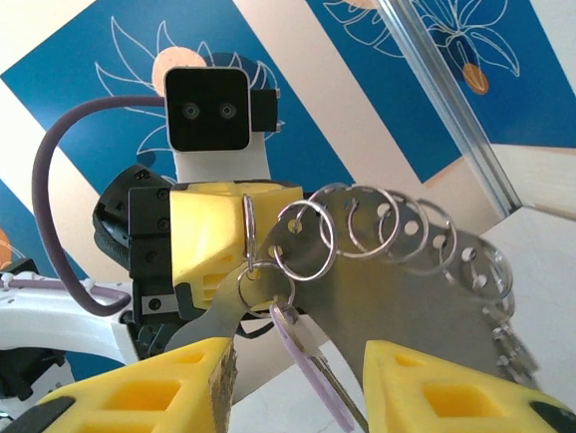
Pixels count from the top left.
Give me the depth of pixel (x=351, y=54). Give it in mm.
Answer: Looks like 720 mm.
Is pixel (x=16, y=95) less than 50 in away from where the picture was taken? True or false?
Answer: true
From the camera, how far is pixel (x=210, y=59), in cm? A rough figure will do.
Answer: It's about 71 cm away.
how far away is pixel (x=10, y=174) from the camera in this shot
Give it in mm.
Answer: About 726 mm.
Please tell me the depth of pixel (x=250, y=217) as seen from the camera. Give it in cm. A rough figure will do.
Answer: Somewhere near 12 cm.
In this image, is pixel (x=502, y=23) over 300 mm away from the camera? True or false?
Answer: true
